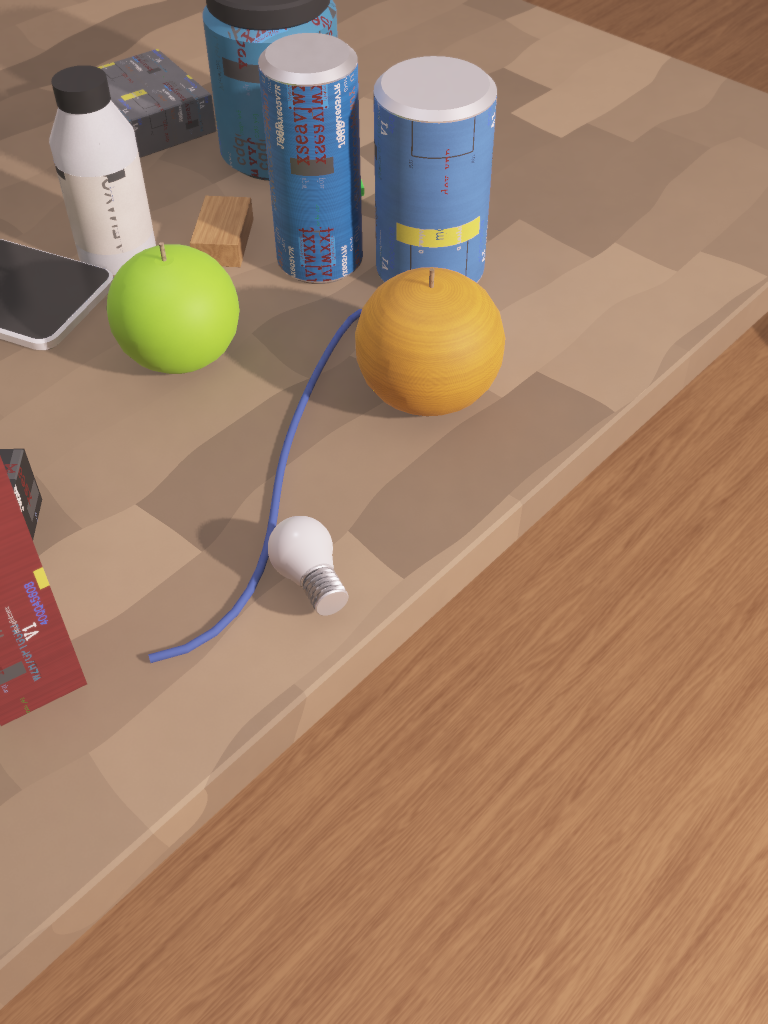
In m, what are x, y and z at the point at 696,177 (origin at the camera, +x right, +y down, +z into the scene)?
(0.211, -0.225, 0.751)

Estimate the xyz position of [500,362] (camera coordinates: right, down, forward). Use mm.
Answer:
(60, -77, 577)

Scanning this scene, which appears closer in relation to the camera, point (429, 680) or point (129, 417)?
point (129, 417)

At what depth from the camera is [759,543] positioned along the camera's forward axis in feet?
4.72

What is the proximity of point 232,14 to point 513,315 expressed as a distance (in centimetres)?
24.8

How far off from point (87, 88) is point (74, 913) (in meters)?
0.43

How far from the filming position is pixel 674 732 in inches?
49.52

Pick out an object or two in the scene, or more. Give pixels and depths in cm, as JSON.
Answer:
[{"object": "bottle", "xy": [98, 170], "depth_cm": 63.2}, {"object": "can", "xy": [313, 155], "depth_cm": 60.8}]

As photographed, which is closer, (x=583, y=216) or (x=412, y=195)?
(x=412, y=195)

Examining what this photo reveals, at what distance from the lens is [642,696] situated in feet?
4.23

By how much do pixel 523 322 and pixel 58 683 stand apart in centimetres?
33.6

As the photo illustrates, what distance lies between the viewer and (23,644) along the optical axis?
1.476 ft

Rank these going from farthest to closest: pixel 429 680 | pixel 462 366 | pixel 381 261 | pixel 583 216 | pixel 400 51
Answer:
pixel 429 680, pixel 400 51, pixel 583 216, pixel 381 261, pixel 462 366

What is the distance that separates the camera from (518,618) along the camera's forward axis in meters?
1.36

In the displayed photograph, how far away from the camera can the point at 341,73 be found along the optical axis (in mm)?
582

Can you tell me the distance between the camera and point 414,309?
0.55 m

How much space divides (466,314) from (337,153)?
0.13 m

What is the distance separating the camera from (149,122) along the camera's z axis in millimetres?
759
